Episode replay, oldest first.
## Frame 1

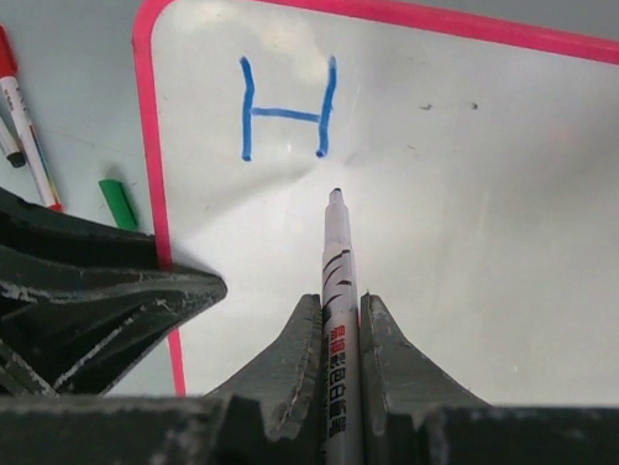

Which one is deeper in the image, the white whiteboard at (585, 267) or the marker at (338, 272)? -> the white whiteboard
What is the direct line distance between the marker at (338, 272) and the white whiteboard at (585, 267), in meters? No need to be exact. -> approximately 0.14 m
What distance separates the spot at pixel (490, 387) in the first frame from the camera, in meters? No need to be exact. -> approximately 0.29 m
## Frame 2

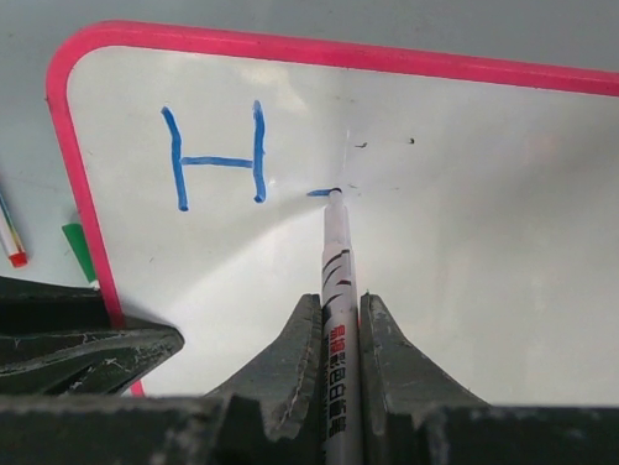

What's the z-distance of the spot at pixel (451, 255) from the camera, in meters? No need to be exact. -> approximately 0.20 m
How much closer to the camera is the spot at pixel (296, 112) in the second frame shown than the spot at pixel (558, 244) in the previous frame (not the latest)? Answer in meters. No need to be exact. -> 0.05 m
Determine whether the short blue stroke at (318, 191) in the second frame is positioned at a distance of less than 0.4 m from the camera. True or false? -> true
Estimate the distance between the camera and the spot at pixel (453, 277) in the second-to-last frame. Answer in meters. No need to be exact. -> approximately 0.24 m
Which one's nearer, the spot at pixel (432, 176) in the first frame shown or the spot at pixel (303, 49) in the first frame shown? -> the spot at pixel (303, 49) in the first frame shown
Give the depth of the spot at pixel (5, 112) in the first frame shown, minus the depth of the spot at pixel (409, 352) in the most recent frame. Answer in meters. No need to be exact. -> 0.28 m
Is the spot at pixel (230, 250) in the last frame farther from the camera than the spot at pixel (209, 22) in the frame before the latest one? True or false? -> true
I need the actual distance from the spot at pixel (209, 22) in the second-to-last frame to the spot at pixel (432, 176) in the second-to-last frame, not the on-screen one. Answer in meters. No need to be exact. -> approximately 0.09 m
